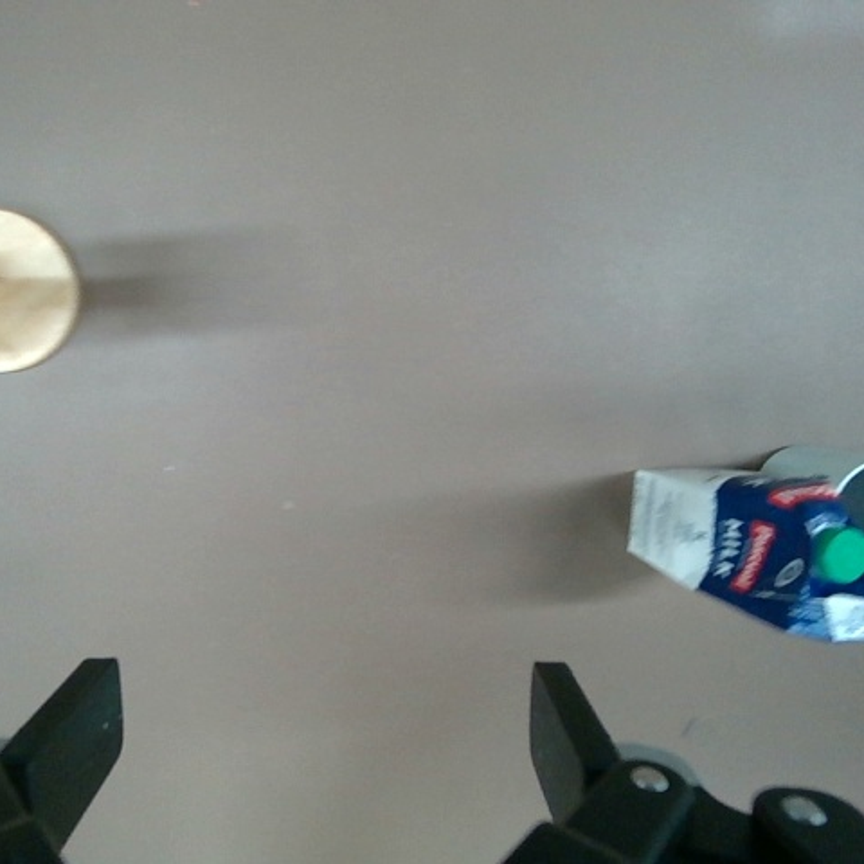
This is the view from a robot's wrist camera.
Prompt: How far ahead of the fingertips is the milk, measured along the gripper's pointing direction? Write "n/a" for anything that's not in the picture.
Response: about 10 inches

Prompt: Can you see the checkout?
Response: no

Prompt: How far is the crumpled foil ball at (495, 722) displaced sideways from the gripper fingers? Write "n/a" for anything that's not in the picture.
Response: n/a

